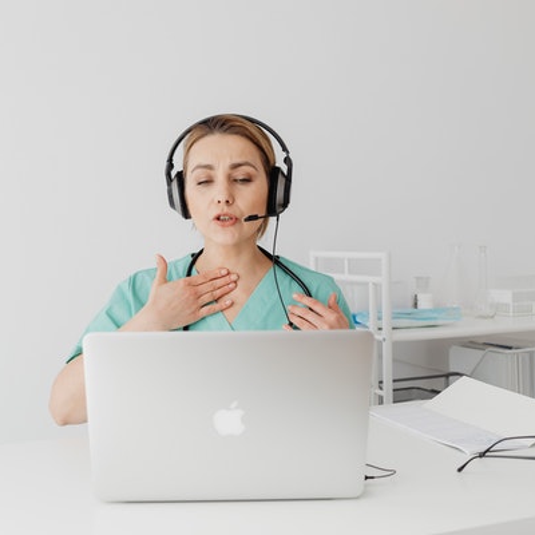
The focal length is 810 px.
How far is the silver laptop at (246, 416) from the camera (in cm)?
103.7
